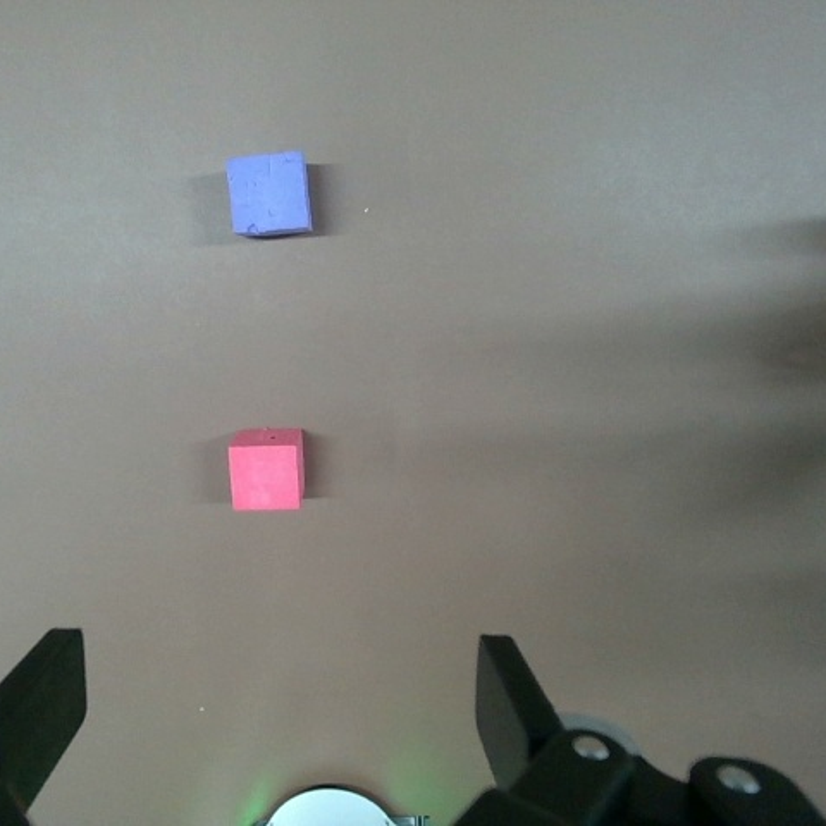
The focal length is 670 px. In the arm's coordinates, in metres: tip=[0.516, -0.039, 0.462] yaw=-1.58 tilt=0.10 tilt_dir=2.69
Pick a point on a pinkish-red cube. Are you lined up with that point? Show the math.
Pinkish-red cube: at (267, 456)
Where the gripper would land: (334, 397)
Gap right in the picture ~ -0.057 m
Gap up in the picture ~ -0.044 m
Picture right, in the arm's axes = (cos(yaw), sin(yaw)) = (cos(-1.58), sin(-1.58)) = (-0.009, -1.000)
Picture up, in the arm's axes = (-sin(yaw), cos(yaw)) = (1.000, -0.009)
Move = gap right * picture right + gap up * picture up = -0.057 * (-0.009, -1.000) + (-0.044) * (1.000, -0.009) = (-0.043, 0.057) m
Target = tip + move = (0.516, -0.039) + (-0.043, 0.057) = (0.473, 0.018) m
Distance to move = sqrt((-0.043)**2 + 0.057**2) = 0.071 m
Lined up (within 0.02 m)? 0.071 >= 0.02, so no
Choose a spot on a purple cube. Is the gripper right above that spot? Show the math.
Purple cube: at (271, 198)
Where the gripper would land: (334, 397)
Gap right in the picture ~ -0.046 m
Gap up in the picture ~ 0.170 m
Picture right, in the arm's axes = (cos(yaw), sin(yaw)) = (cos(-1.58), sin(-1.58)) = (-0.009, -1.000)
Picture up, in the arm's axes = (-sin(yaw), cos(yaw)) = (1.000, -0.009)
Move = gap right * picture right + gap up * picture up = -0.046 * (-0.009, -1.000) + 0.170 * (1.000, -0.009) = (0.170, 0.044) m
Target = tip + move = (0.516, -0.039) + (0.170, 0.044) = (0.686, 0.005) m
Distance to move = sqrt(0.170**2 + 0.044**2) = 0.176 m
Lined up (within 0.02 m)? 0.176 >= 0.02, so no
